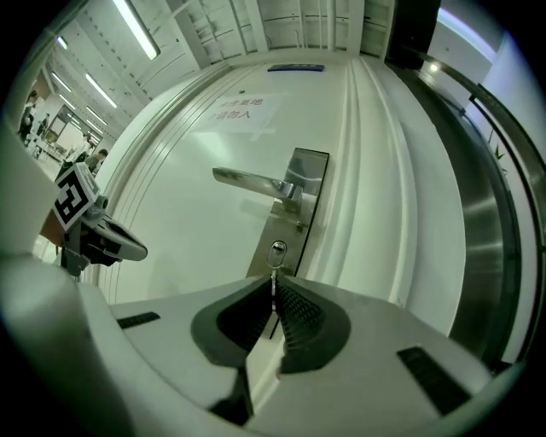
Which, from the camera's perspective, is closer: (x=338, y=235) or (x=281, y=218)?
(x=338, y=235)

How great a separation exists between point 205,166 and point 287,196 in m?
0.249

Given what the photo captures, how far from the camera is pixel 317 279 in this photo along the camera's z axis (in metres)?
0.152

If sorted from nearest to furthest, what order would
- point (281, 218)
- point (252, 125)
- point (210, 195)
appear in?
1. point (281, 218)
2. point (210, 195)
3. point (252, 125)

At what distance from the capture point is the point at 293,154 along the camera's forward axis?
245 mm

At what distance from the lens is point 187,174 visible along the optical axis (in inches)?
11.38

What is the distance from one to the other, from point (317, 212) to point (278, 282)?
13.2cm

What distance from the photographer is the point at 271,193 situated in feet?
0.521

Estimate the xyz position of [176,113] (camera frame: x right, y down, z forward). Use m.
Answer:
(-0.545, -0.564, 0.496)

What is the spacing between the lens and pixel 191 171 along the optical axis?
28.9 centimetres

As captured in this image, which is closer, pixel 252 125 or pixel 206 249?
pixel 206 249

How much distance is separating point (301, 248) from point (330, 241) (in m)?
0.042

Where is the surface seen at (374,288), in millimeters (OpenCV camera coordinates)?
(114, 85, 114)

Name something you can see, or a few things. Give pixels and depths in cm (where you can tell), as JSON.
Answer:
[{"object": "keyhole", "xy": [276, 252], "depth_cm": 18.5}, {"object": "plate", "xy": [314, 166], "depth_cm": 22.4}, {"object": "lever", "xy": [246, 178], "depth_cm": 16.1}, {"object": "key", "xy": [273, 272]}]

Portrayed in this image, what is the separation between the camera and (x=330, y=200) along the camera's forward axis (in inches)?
7.86

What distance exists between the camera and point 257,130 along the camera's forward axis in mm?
294

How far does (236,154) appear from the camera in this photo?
0.276 m

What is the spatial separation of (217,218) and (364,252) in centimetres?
23.9
